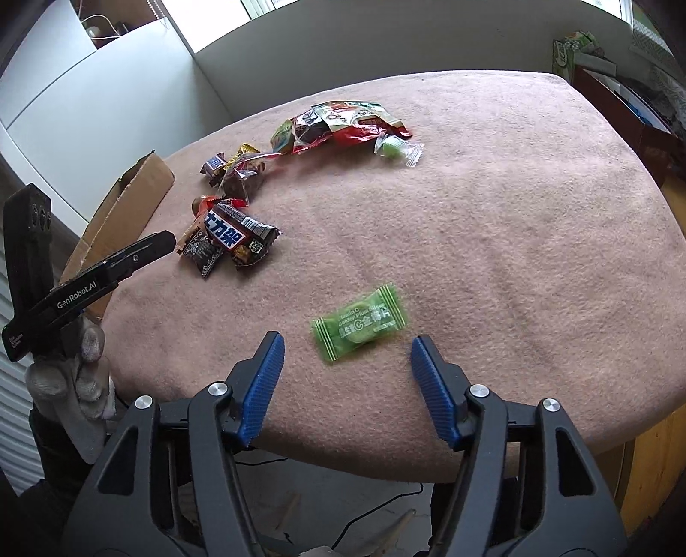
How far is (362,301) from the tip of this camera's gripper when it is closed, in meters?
0.023

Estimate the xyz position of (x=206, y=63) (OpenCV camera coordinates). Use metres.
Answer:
(-0.446, -0.670, 0.565)

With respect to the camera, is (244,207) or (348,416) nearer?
(348,416)

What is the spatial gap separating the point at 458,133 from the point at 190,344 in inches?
10.66

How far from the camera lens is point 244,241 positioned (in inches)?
6.96

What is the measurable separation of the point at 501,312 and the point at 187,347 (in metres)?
0.199

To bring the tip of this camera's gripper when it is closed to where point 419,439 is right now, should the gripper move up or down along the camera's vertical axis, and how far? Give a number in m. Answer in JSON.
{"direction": "down", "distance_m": 0.038}

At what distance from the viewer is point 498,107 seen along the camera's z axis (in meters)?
0.198

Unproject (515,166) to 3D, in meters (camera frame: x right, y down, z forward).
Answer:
(0.125, -0.076, 0.153)

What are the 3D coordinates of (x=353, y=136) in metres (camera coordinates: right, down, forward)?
(0.007, -0.112, 0.200)

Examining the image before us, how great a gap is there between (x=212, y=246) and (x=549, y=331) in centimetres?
23.5

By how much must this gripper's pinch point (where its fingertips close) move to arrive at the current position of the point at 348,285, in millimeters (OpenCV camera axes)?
(1, -28, 19)

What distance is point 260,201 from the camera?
22.0 cm

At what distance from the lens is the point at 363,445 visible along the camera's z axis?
0.337 feet

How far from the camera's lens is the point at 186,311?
17.9cm

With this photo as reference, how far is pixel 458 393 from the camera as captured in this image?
0.071 meters

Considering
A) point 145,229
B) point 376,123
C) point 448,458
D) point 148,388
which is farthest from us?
point 145,229

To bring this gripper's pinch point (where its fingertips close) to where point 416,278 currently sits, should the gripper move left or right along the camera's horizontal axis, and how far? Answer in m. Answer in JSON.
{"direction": "right", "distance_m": 0.037}

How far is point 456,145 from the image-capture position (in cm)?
18.3

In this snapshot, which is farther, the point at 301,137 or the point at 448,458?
the point at 301,137

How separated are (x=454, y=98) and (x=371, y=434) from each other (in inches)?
12.03

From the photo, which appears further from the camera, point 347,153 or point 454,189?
point 347,153

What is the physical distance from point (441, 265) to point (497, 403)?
0.275 ft

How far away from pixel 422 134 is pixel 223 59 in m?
0.791

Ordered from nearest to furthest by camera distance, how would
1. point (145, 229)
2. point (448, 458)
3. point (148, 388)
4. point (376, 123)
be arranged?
point (448, 458) < point (148, 388) < point (376, 123) < point (145, 229)

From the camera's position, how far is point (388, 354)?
121 millimetres

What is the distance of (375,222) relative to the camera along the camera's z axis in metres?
0.165
